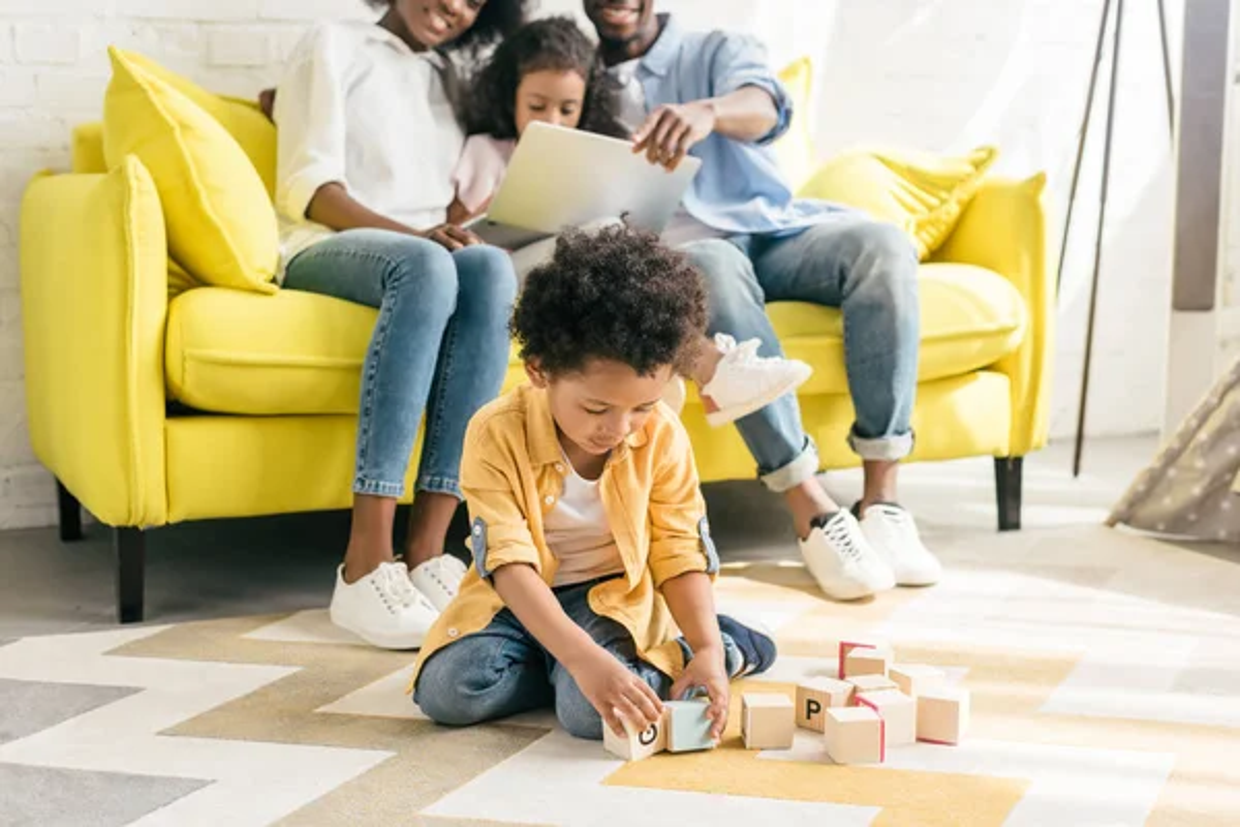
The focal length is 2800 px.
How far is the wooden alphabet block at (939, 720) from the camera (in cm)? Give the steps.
Edges: (943, 688), (943, 744)
True size ~ 6.8 cm
Size in pixels = 744 - 688 = 56 px
Distance from the camera = focal length * true size / size in pixels = 2800 * 6.8 / 56 = 340.0 cm
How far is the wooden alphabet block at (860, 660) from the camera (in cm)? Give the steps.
Edges: (838, 657), (889, 657)
True size ~ 6.6 cm
Size in pixels = 889 - 838 = 51 px
Distance from the camera = focal length * true size / size in pixels = 2800 * 6.6 / 51 = 362.4 cm
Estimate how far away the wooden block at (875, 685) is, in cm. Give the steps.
Edges: (852, 690), (896, 683)
True size ~ 5.4 cm
Size in pixels = sqrt((896 - 852)**2 + (690 - 683)**2) = 45 px
Distance from the camera = focal length * true size / size in pixels = 2800 * 5.4 / 45 = 336.0 cm
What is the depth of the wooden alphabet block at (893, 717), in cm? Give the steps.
Edges: (856, 700), (916, 701)
True size ~ 7.2 cm
Size in pixels = sqrt((916 - 856)**2 + (701 - 700)**2) = 60 px
Distance from the camera = focal length * true size / size in pixels = 2800 * 7.2 / 60 = 336.0 cm
